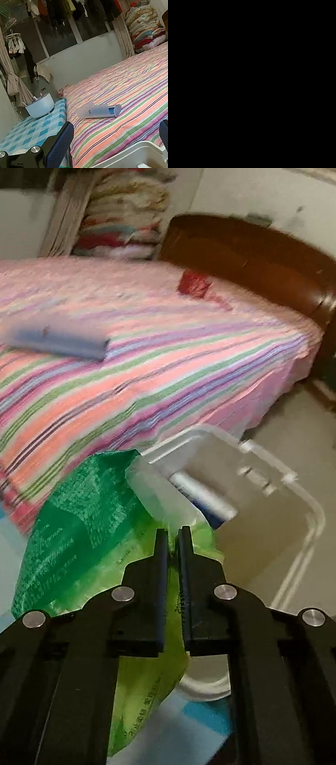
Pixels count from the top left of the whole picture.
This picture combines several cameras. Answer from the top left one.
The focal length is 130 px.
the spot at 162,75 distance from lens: 52 centimetres.
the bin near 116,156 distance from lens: 23 centimetres.
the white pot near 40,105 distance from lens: 86 centimetres.
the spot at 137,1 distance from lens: 226 centimetres.
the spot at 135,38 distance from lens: 258 centimetres.
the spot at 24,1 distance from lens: 210 centimetres.
